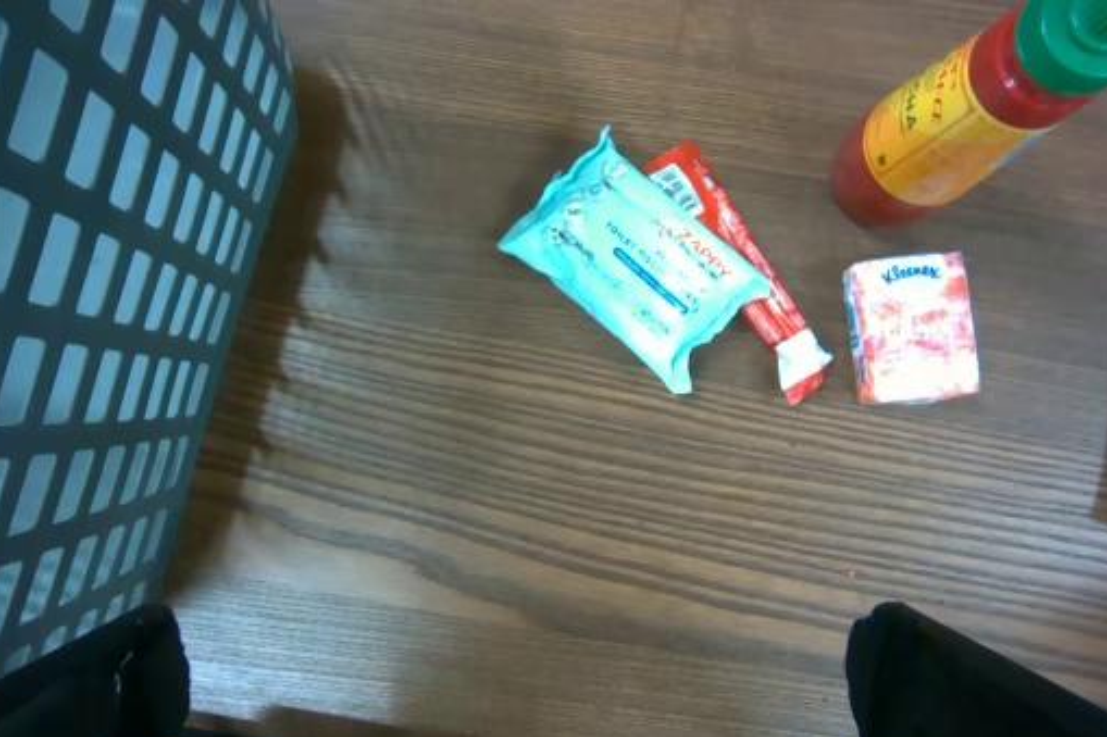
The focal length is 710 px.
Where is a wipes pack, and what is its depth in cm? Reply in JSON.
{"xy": [605, 238], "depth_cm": 35.9}
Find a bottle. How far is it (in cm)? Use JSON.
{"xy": [958, 120], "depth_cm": 28.0}
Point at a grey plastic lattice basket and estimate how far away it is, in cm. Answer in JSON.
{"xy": [64, 131], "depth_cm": 19.1}
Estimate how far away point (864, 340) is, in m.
0.363
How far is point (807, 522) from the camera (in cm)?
37.9
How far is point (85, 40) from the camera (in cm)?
19.0
